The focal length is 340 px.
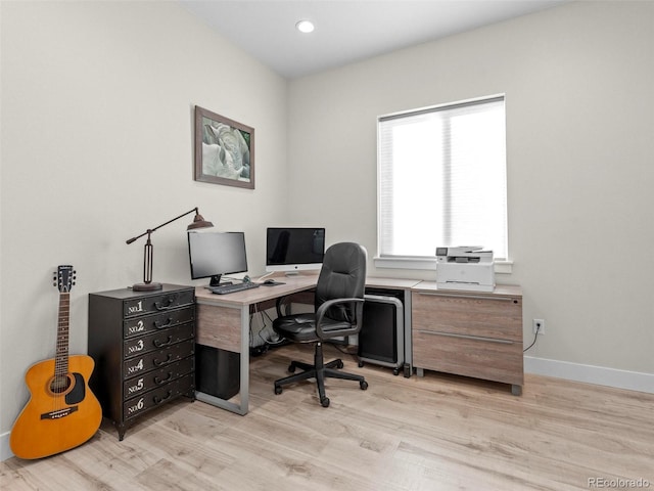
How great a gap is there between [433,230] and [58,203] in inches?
115

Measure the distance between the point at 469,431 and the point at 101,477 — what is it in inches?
77.2

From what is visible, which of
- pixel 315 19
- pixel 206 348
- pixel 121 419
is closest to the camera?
pixel 121 419

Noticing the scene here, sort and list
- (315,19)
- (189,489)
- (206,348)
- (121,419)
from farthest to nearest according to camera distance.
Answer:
(315,19) → (206,348) → (121,419) → (189,489)

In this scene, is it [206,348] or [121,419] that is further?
[206,348]

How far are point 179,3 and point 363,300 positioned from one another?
2733 millimetres

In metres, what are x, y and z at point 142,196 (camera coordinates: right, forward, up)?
(-1.33, 2.44, 0.35)

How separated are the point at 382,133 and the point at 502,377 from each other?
8.12 ft

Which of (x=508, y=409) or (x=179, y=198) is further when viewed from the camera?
(x=179, y=198)

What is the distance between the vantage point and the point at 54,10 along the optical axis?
1.97 meters

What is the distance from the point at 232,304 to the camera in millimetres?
2180

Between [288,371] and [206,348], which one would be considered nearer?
[206,348]

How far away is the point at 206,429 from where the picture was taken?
2.04 metres

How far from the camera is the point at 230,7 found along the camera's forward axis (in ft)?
8.95

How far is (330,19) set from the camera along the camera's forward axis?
2887 millimetres

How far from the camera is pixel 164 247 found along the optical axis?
2600 mm

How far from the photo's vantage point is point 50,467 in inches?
66.6

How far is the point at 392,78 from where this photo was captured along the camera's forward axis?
3.41m

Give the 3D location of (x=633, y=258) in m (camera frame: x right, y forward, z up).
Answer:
(2.27, 2.52, -0.09)

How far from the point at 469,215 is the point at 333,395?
197cm

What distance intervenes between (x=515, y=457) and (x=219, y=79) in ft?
11.5

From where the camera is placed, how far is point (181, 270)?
2.74 meters

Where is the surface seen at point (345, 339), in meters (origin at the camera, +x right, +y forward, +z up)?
(0.20, 3.50, -0.97)
